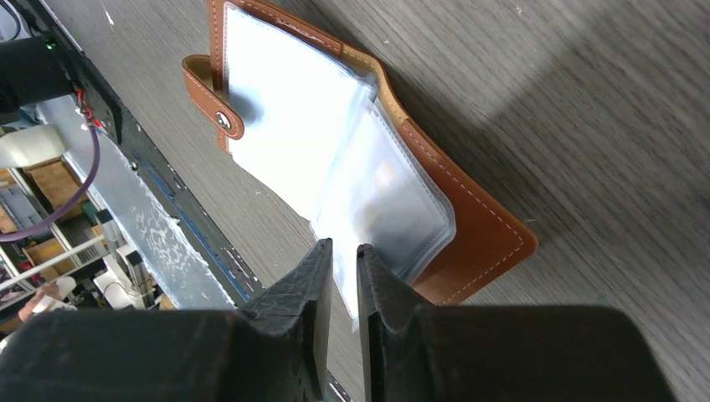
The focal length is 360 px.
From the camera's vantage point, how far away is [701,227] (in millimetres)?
92

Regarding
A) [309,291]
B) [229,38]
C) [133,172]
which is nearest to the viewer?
[309,291]

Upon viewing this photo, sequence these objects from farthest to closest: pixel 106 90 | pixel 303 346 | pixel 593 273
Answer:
1. pixel 106 90
2. pixel 593 273
3. pixel 303 346

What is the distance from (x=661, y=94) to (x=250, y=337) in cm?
10.4

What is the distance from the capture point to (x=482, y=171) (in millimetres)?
127

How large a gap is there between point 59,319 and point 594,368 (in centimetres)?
4.9

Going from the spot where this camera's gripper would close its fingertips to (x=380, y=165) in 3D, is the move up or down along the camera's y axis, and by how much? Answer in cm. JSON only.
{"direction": "up", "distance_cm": 3.3}

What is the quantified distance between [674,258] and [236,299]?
39.6 cm

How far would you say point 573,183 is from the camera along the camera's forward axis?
0.355 ft

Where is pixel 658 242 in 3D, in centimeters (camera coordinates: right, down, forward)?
(8.6, 1.0, 10.0)

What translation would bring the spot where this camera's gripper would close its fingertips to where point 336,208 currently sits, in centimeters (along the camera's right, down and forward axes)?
(-0.3, -1.6, 2.1)

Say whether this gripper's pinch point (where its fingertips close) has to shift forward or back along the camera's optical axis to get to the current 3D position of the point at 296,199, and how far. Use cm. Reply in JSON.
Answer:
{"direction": "forward", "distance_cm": 4.3}

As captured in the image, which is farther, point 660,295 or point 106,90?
point 106,90

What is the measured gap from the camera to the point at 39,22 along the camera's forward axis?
396 millimetres

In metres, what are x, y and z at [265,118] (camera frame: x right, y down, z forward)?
(-0.040, -0.041, 0.169)

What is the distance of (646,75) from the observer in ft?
0.279

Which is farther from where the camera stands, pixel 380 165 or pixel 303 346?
pixel 380 165

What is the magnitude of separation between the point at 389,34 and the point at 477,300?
0.115 m

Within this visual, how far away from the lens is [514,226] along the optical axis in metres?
0.113

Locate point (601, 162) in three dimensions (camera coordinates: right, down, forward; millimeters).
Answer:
(70, -12, 100)

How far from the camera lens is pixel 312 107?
0.152 meters

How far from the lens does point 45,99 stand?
0.392m

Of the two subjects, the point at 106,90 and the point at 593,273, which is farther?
the point at 106,90

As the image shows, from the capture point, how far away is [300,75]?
145 mm

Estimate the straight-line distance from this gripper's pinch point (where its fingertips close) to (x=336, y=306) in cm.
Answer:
12.1

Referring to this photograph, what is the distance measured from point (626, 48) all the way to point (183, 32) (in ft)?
0.736
